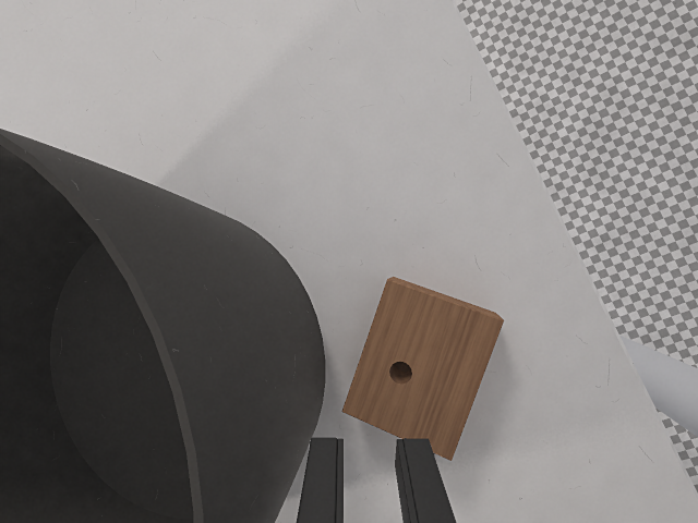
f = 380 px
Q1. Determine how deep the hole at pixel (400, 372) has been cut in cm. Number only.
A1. 2

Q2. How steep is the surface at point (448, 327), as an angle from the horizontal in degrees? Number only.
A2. 0

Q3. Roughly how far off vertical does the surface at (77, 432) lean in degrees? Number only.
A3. 90

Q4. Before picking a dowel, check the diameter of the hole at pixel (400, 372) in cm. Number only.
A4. 1

